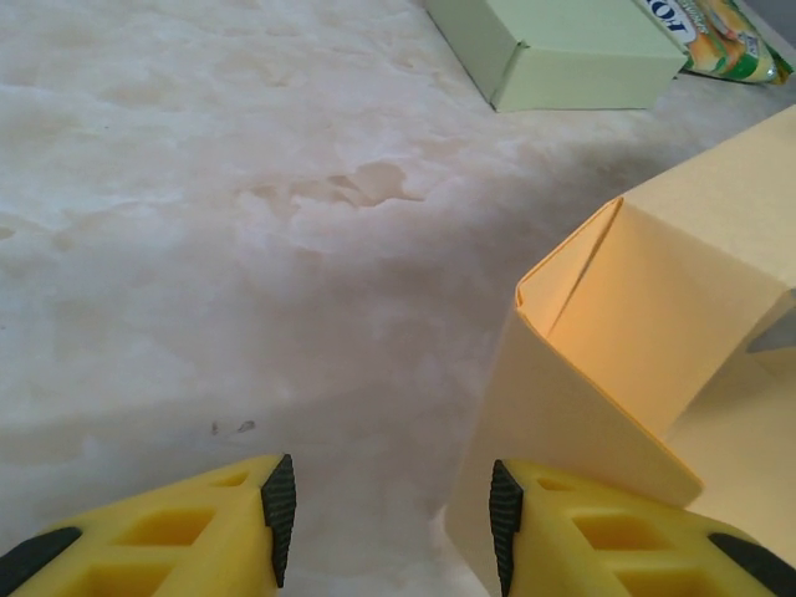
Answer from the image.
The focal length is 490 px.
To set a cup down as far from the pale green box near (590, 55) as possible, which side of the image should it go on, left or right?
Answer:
Left.
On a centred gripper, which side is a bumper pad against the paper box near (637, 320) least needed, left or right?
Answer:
Left.
